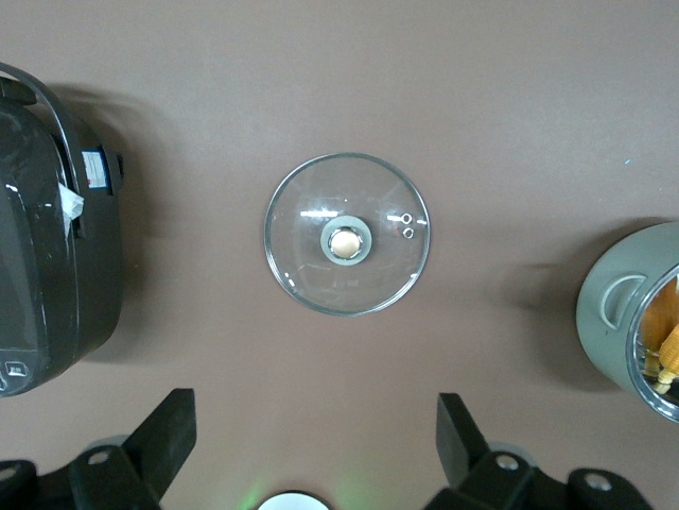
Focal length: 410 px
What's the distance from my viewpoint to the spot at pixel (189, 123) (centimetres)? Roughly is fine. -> about 58 centimetres
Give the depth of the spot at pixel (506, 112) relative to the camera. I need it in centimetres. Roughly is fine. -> about 56 centimetres
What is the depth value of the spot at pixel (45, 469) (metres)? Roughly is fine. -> about 0.71 metres
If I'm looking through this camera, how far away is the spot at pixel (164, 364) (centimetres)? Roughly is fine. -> about 66 centimetres
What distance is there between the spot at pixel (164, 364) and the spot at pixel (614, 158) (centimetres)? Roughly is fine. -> about 74 centimetres
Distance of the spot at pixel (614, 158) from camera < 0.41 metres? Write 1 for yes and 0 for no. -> 0
